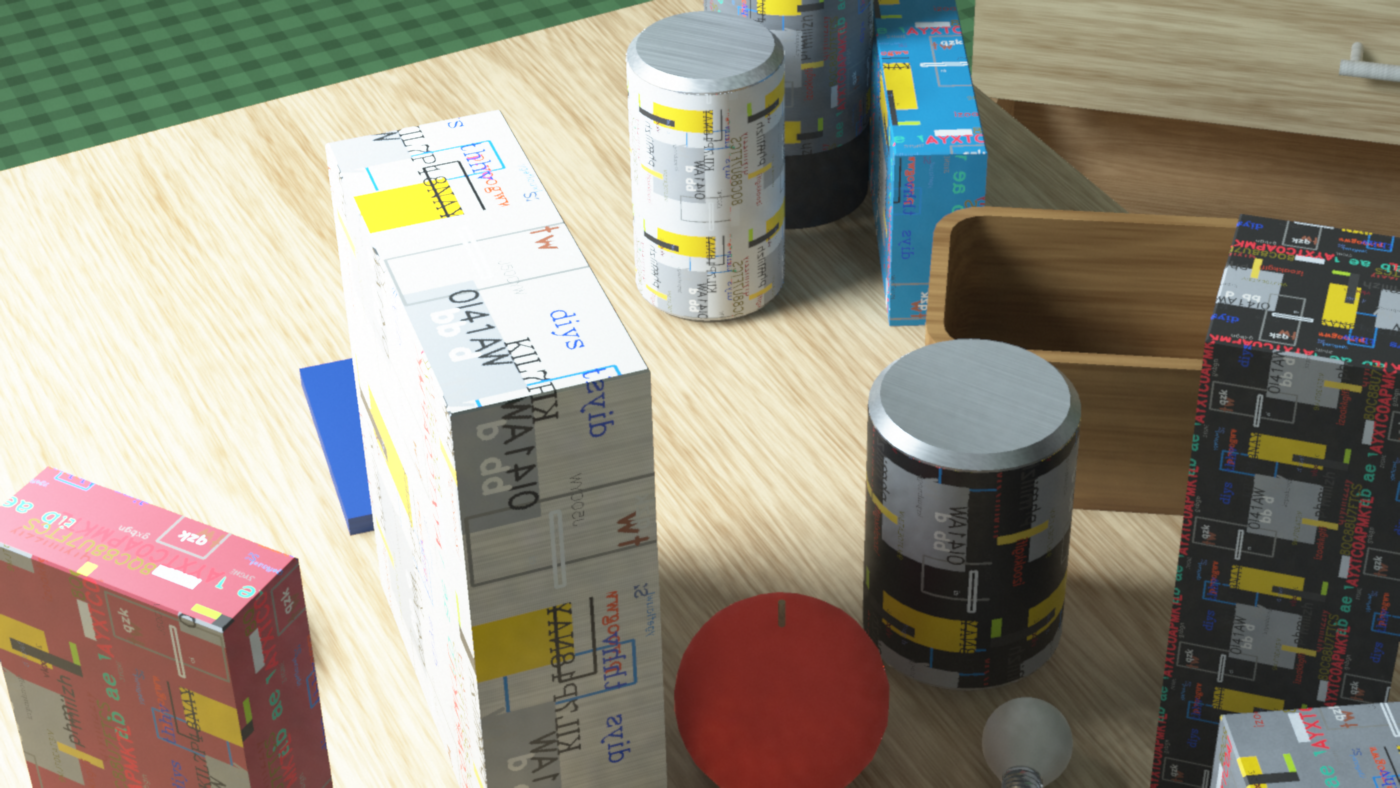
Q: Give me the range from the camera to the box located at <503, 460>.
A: Roughly 29.4 inches from the viewpoint.
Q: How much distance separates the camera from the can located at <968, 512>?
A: 34.0 inches.
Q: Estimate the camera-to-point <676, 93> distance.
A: 40.7 inches.
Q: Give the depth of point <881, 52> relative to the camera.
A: It's roughly 43.9 inches from the lens.
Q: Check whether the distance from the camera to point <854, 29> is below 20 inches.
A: No.
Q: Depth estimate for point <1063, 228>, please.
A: It's about 40.9 inches away.
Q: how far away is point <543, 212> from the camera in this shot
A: 32.0 inches from the camera.
